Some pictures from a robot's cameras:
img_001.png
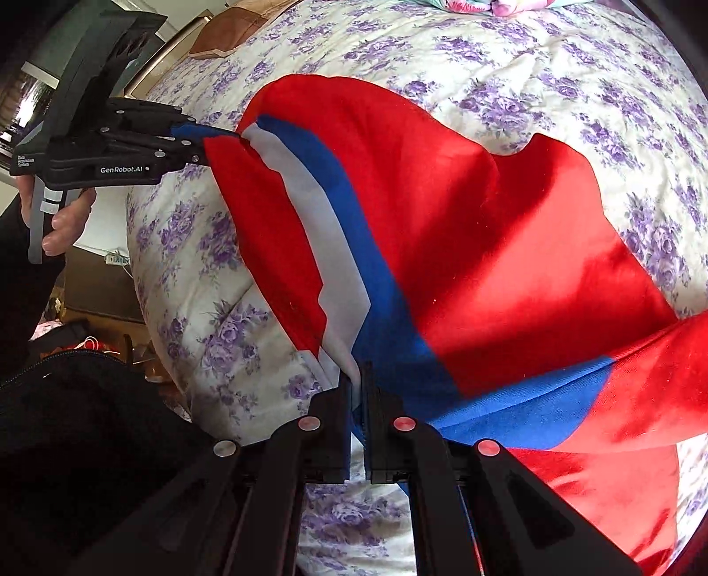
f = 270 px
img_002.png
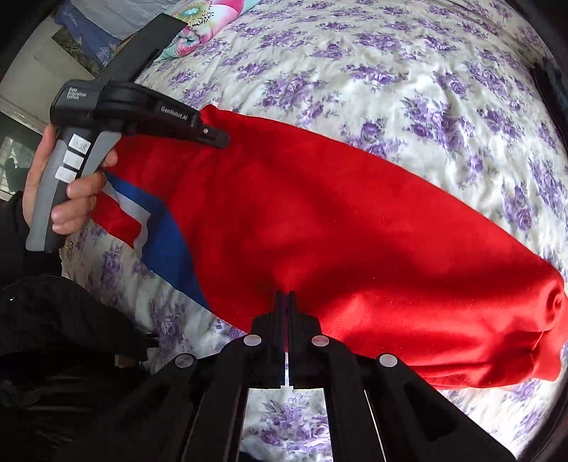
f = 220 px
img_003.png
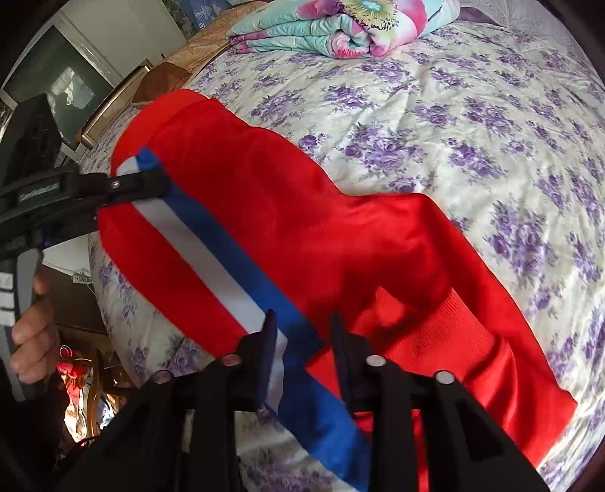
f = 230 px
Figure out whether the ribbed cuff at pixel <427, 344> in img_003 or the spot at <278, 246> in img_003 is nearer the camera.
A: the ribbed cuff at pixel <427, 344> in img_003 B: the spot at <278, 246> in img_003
A

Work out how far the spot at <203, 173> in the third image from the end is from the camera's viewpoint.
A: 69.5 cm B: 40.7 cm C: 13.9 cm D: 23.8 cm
D

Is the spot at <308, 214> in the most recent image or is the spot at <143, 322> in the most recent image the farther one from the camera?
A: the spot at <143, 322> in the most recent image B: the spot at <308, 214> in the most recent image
A

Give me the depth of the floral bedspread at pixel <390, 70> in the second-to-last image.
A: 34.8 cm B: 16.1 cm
B

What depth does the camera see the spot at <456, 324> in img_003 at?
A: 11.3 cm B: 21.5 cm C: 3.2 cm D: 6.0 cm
A

